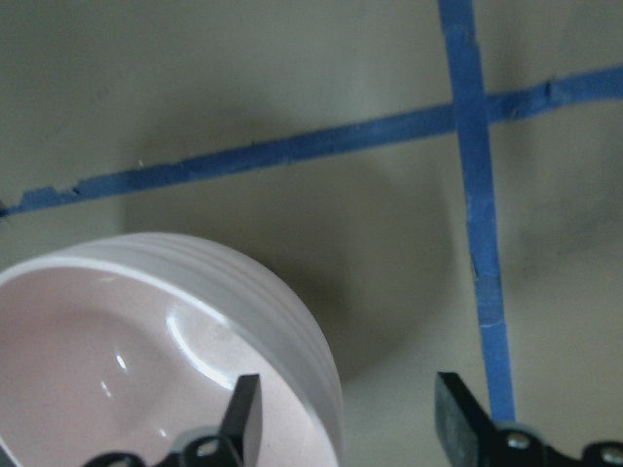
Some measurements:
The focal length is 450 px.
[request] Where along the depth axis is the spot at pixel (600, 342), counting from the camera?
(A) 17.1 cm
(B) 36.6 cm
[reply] A
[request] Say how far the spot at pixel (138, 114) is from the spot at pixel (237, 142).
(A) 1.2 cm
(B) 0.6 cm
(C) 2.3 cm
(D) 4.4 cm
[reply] D
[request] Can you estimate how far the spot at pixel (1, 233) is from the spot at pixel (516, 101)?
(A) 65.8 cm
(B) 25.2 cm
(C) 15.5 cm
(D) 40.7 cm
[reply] B
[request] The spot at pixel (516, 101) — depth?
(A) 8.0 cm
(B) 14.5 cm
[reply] B
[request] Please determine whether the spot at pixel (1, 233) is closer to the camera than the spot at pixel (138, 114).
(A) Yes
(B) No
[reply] B
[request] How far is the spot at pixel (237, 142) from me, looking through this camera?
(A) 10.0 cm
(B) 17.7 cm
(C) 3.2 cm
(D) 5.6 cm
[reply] B
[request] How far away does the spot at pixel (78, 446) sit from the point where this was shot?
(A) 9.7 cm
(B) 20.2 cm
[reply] B
